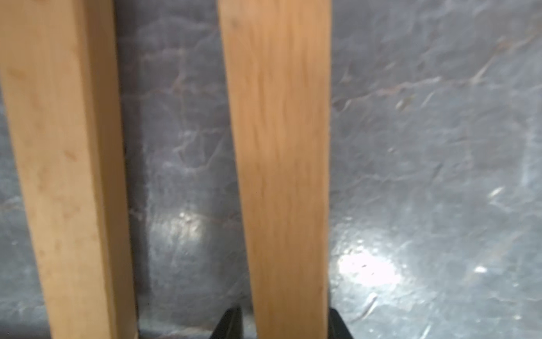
| depth of pixel <487, 338> | 9.9 cm |
| pixel <20, 140> z-depth | 6.3 cm |
| line length pixel <487, 338> to pixel <20, 140> | 16.4 cm |
